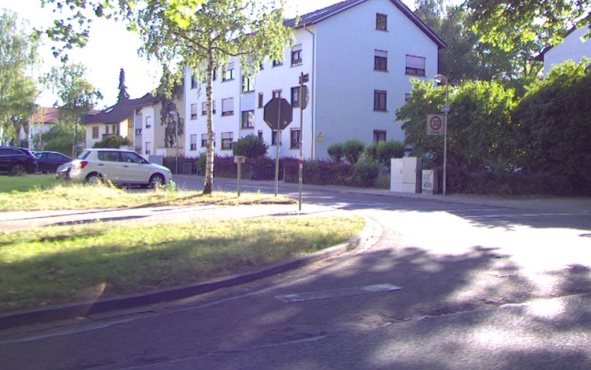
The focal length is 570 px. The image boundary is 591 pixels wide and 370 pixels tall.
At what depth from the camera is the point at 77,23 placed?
34.6 feet

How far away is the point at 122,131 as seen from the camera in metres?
74.9

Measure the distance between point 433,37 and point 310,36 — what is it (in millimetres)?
11919

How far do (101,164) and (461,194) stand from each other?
13.7m

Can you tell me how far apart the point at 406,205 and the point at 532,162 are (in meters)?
8.86

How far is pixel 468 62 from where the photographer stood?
49.2 m

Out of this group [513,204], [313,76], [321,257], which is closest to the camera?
[321,257]

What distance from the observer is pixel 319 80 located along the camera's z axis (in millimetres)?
38507

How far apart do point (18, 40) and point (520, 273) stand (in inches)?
2042

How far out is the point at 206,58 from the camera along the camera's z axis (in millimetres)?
16030

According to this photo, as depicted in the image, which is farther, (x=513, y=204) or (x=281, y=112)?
(x=513, y=204)

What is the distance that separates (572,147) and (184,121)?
38.8 m

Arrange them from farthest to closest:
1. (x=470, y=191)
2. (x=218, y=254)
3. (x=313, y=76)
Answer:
1. (x=313, y=76)
2. (x=470, y=191)
3. (x=218, y=254)

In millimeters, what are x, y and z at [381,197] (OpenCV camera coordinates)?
(3052, 417, 20373)

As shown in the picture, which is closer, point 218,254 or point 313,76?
point 218,254

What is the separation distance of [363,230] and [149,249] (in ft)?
13.9

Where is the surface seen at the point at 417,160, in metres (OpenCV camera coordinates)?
(5.14, -0.99, 24.06)

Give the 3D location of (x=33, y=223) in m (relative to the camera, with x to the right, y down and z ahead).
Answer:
(-4.35, 0.61, 9.41)

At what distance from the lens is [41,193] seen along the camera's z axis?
15.1 metres

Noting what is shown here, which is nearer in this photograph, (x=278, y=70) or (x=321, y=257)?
(x=321, y=257)

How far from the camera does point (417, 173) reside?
2402cm

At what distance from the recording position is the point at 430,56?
4479cm

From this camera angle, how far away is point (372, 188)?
24429 millimetres
